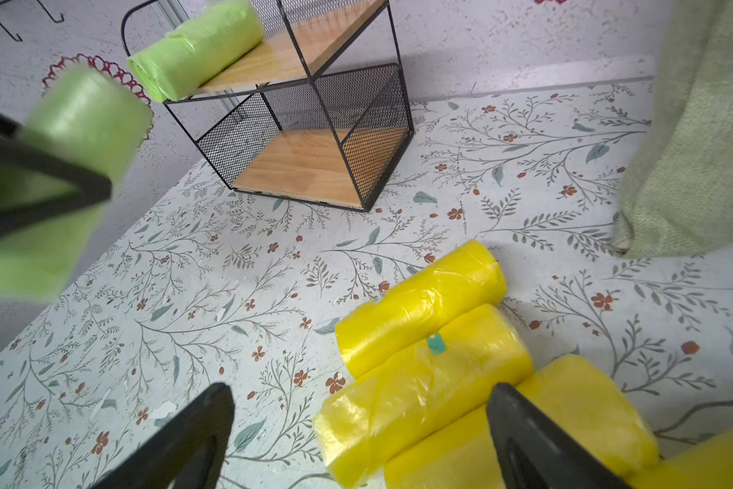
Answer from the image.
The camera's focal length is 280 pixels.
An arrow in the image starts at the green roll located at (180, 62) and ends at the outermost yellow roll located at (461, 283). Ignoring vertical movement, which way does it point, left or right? right
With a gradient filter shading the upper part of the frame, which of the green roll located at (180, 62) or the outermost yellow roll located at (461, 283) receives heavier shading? the green roll
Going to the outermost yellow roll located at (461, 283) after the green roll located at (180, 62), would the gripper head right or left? right
